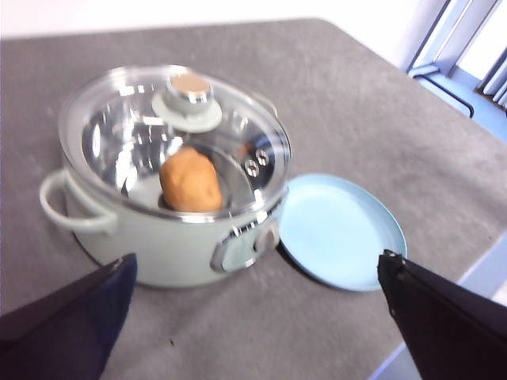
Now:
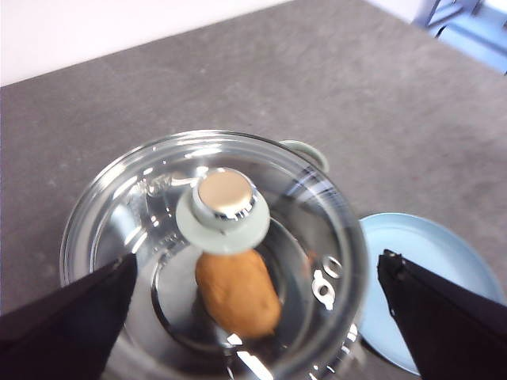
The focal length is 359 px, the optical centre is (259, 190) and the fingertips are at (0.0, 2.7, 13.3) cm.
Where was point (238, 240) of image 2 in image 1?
[195, 123]
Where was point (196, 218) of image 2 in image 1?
[167, 105]
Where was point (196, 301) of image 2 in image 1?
[157, 203]
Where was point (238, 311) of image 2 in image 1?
[189, 192]
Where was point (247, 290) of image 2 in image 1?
[198, 179]
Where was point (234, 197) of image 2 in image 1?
[196, 89]
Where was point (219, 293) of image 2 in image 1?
[176, 179]
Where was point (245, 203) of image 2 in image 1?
[203, 93]
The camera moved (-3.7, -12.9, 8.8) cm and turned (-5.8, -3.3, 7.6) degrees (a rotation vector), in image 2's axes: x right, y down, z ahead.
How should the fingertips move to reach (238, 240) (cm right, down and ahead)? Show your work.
Match in image 1: (195, 123)
Lens distortion: small
Without the rotation = (195, 123) rotated by (5.8, 3.3, -7.6) degrees = (204, 93)
Shift in y = 93 - 240 = -147 px
Pixels from centre = 93 - 190 = -97 px
Depth = (focal length * move down - pixels from centre * move ahead) / shift = (359 * (-12.9) - (-97) * 8.8) / (-147) = (-4631.1 - (-853.6)) / (-147) = -3777.5 / (-147) = 25.7 cm
Right of the camera = (x - centre x) * depth / focal length = (238 - 259) * 25.7 / 359 = -1.5 cm
Down from the camera = (y - centre y) * depth / focal length = (240 - 190) * 25.7 / 359 = 3.6 cm
Offset = (right, down, depth) - fingertips = (-1.5, 3.6, 25.7) - (0.0, 2.7, 13.3) = (-1.5, 0.9, 12.4) cm
Would the fingertips close on that exact spot? no
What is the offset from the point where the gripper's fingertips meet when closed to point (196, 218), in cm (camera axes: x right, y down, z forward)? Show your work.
Match in image 1: (167, 105)
Lens distortion: small
Without the rotation = (167, 105) rotated by (5.8, 3.3, -7.6) degrees = (174, 79)
Shift in y = 79 - 218 = -139 px
Pixels from centre = 79 - 190 = -111 px
Depth = (focal length * move down - pixels from centre * move ahead) / shift = (359 * (-12.9) - (-111) * 8.8) / (-139) = (-4631.1 - (-976.8)) / (-139) = -3654.3 / (-139) = 26.3 cm
Right of the camera = (x - centre x) * depth / focal length = (196 - 259) * 26.3 / 359 = -4.6 cm
Down from the camera = (y - centre y) * depth / focal length = (218 - 190) * 26.3 / 359 = 2.1 cm
Offset = (right, down, depth) - fingertips = (-4.6, 2.1, 26.3) - (0.0, 2.7, 13.3) = (-4.6, -0.6, 13.0) cm
Would the fingertips close on that exact spot? no
